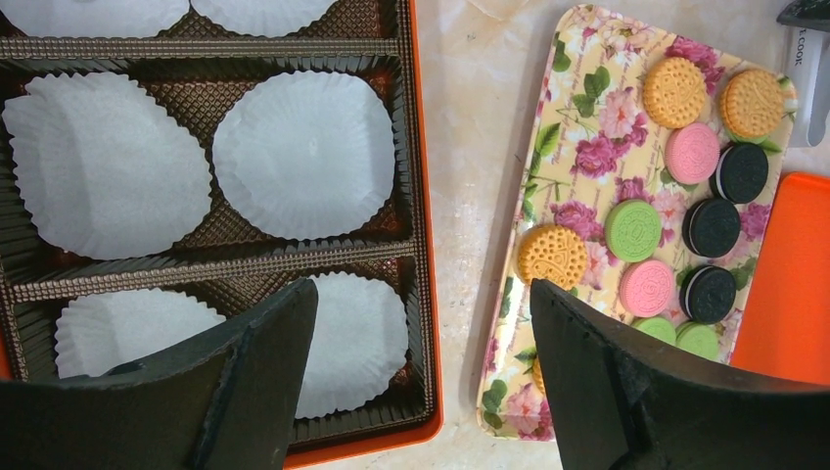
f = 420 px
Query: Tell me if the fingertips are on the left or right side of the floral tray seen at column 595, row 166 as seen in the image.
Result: Left
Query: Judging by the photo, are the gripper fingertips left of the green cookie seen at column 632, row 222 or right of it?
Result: Left
